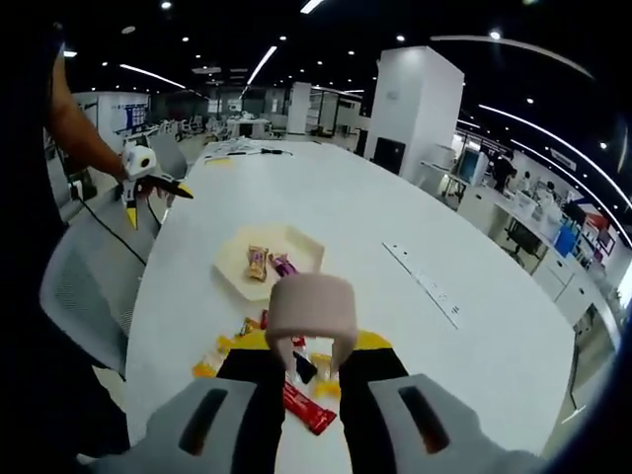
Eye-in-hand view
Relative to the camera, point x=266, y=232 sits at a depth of 0.48 m.
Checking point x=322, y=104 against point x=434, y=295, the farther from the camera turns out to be point x=322, y=104.
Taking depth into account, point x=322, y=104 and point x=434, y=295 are 7.28 m apart.
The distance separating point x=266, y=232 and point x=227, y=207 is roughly 0.21 m.
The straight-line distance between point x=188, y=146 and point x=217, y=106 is 2.02 m.
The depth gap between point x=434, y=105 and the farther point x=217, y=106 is 3.47 m.
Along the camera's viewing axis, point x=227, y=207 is 0.59 m out.
